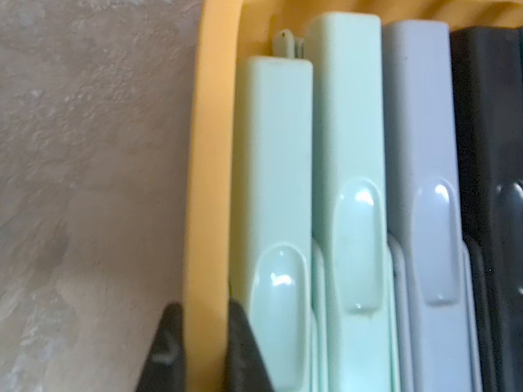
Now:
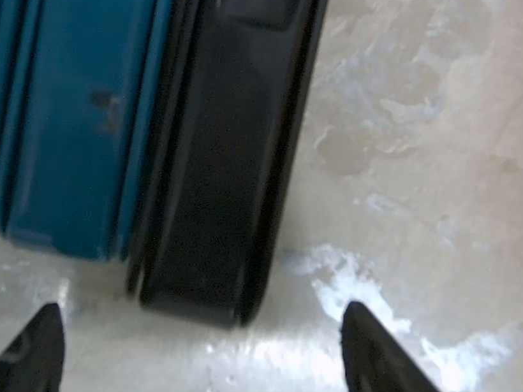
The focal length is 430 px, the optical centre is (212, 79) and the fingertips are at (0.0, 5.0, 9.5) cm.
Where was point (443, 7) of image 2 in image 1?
[33, 317]
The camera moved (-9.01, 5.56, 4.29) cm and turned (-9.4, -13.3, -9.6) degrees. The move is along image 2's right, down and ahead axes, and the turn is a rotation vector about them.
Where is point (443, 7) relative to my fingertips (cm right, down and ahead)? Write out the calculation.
Match in image 1: (33, 317)
Lens distortion: small
Corrected for the turn = (33, 317) rotated by (9.4, 13.3, 9.6) degrees = (123, 199)
Parallax in x = 123 - 443 = -320 px
Pixels from centre = 123 - 212 = -89 px
Depth = (focal length × move right - pixels from centre × move ahead) / parallax = (430 × (-9.01) - (-89) × 4.29) / (-320) = (-3874.3 - (-381.81)) / (-320) = -3492.49 / (-320) = 10.9 cm
Right of the camera = (x - centre x) × depth / focal length = (443 - 212) × 10.9 / 430 = 5.9 cm
Down from the camera = (y - centre y) × depth / focal length = (7 - 79) × 10.9 / 430 = -1.8 cm
Offset = (right, down, depth) - fingertips = (5.9, -1.8, 10.9) - (0.0, 5.0, 9.5) = (5.9, -6.8, 1.4) cm
Between the fingers? no
